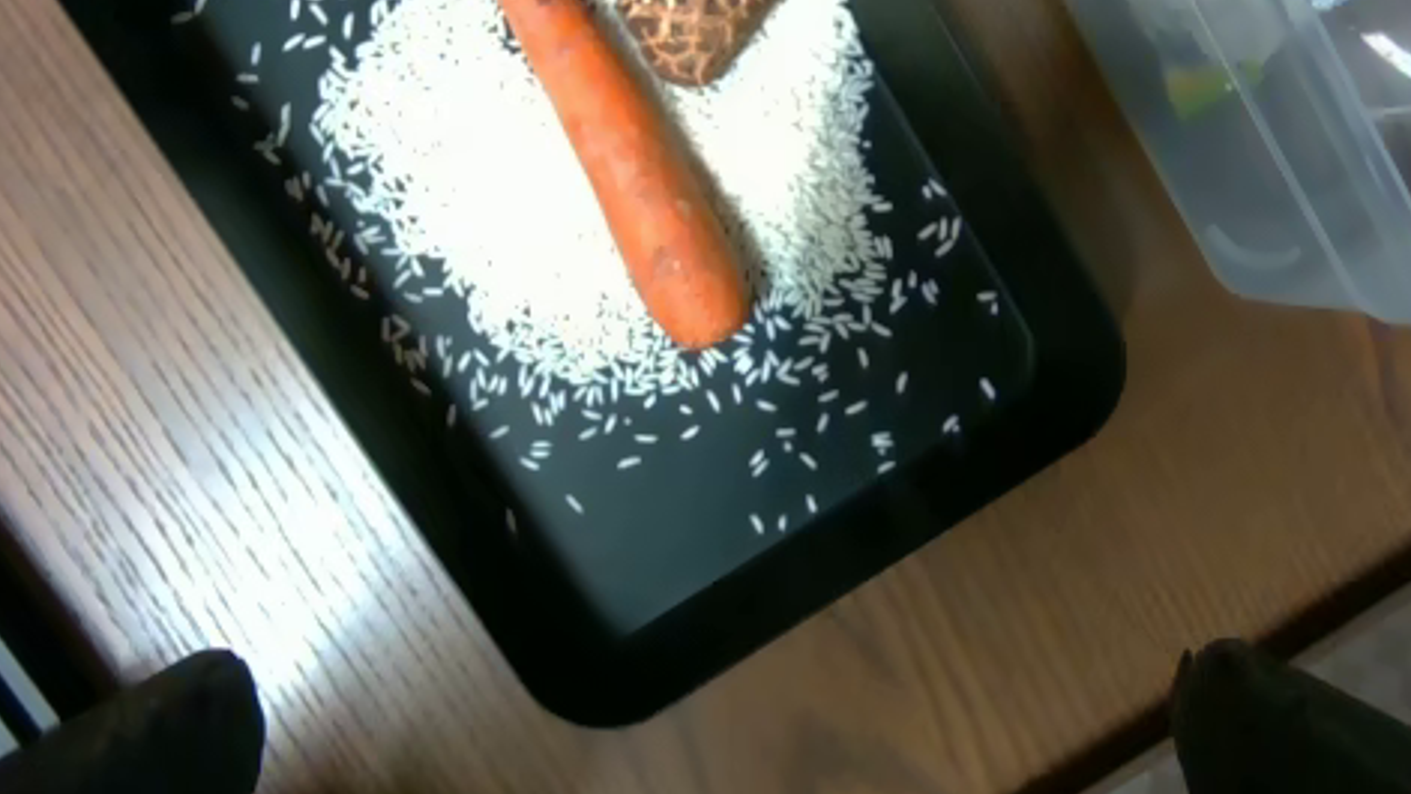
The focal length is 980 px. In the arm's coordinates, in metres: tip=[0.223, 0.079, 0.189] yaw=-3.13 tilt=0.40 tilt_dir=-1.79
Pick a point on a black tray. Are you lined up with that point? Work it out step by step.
Black tray: pixel (651, 609)
Going straight down, the gripper lands at: (652, 424)
Gap right in the picture ≈ 0.000 m
Gap up in the picture ≈ -0.057 m
Picture right, in the arm's axes = (cos(yaw), sin(yaw)) = (cos(-3.13), sin(-3.13)) = (-1.000, -0.012)
Picture up, in the arm's axes = (-sin(yaw), cos(yaw)) = (0.012, -1.000)
Move = gap right × picture right + gap up × picture up = 0.000 × (-1.000, -0.012) + (-0.057) × (0.012, -1.000) = (-0.001, 0.057) m
Target = tip + move = (0.223, 0.079) + (-0.001, 0.057) = (0.222, 0.136) m
Distance to move = √((-0.001)² + 0.057²) = 0.057 m
Lined up (within 0.02 m)? 0.057 ≥ 0.02, so no
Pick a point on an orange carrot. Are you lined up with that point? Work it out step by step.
Orange carrot: pixel (618, 130)
Going straight down, the gripper lands at: (652, 424)
Gap right in the picture ≈ -0.010 m
Gap up in the picture ≈ 0.084 m
Picture right, in the arm's axes = (cos(yaw), sin(yaw)) = (cos(-3.13), sin(-3.13)) = (-1.000, -0.012)
Picture up, in the arm's axes = (-sin(yaw), cos(yaw)) = (0.012, -1.000)
Move = gap right × picture right + gap up × picture up = -0.010 × (-1.000, -0.012) + 0.084 × (0.012, -1.000) = (0.011, -0.084) m
Target = tip + move = (0.223, 0.079) + (0.011, -0.084) = (0.234, -0.005) m
Distance to move = √(0.011² + (-0.084)²) = 0.085 m
Lined up (within 0.02 m)? 0.085 ≥ 0.02, so no
